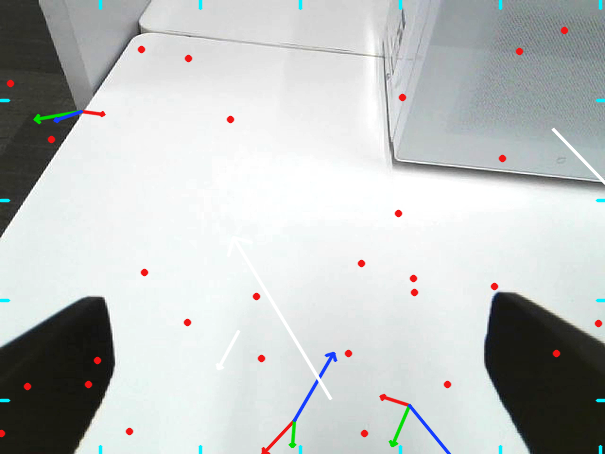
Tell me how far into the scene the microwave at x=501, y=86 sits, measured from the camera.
The scene depth at the microwave at x=501, y=86 is 45.0cm.
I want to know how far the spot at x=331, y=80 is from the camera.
In camera coordinates, the spot at x=331, y=80 has a depth of 62.2cm.
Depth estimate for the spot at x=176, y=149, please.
The distance between the lens and the spot at x=176, y=149 is 52.5cm.
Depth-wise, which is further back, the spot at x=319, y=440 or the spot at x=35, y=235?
Of the spot at x=319, y=440 and the spot at x=35, y=235, the more remote from the camera is the spot at x=35, y=235.
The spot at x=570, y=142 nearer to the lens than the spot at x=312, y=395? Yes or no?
no
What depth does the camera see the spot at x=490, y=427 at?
The distance between the lens and the spot at x=490, y=427 is 37.7cm.
